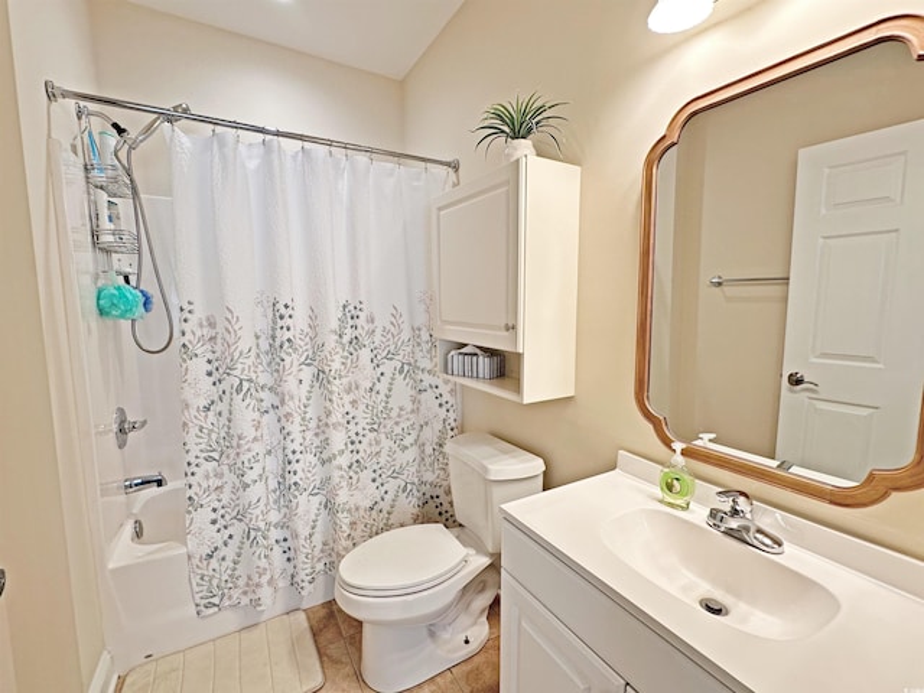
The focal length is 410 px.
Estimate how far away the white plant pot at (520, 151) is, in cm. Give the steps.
Edges: (505, 151), (536, 151)
Physical size ≈ 10.2 cm
Size in pixels = 536 − 505 = 31 px
Depth = focal length × physical size ÷ size in pixels = 410 × 10.2 ÷ 31 = 134.9 cm
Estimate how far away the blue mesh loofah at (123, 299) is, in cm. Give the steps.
Edges: (95, 302), (144, 302)
Physical size ≈ 19.8 cm
Size in pixels = 144 − 95 = 49 px
Depth = focal length × physical size ÷ size in pixels = 410 × 19.8 ÷ 49 = 165.7 cm
